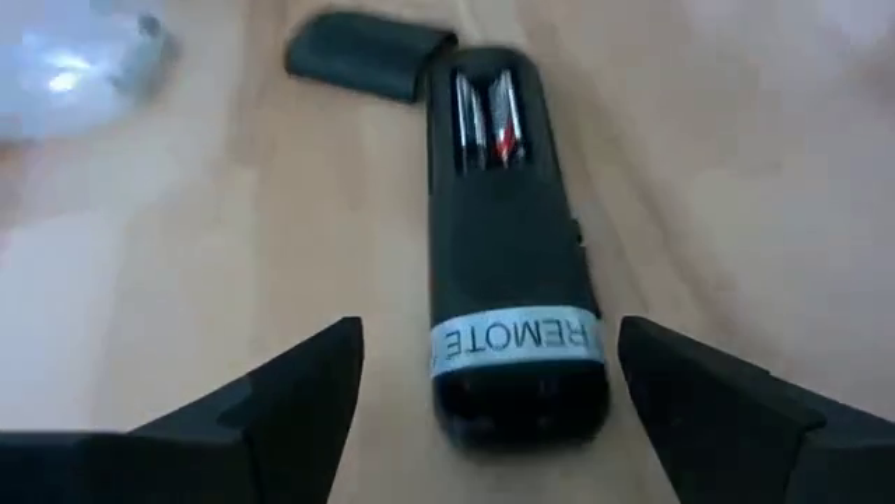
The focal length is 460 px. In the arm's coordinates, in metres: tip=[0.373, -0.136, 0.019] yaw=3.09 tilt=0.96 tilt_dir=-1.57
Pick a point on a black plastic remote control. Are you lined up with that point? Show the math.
Black plastic remote control: at (513, 266)
Where the gripper would land if lowered straight down: (493, 336)
Error right in the picture ≈ 0.006 m
Error up in the picture ≈ 0.014 m
Picture right, in the arm's axes = (cos(yaw), sin(yaw)) = (cos(3.09), sin(3.09)) = (-0.999, 0.052)
Picture up, in the arm's axes = (-sin(yaw), cos(yaw)) = (-0.052, -0.999)
Move = error right × picture right + error up × picture up = 0.006 × (-0.999, 0.052) + 0.014 × (-0.052, -0.999) = (-0.007, -0.014) m
Goal = tip + move = (0.373, -0.136) + (-0.007, -0.014) = (0.366, -0.150) m
Distance to move = √((-0.007)² + (-0.014)²) = 0.016 m
Lined up (within 0.02 m)? 0.016 < 0.02, so yes
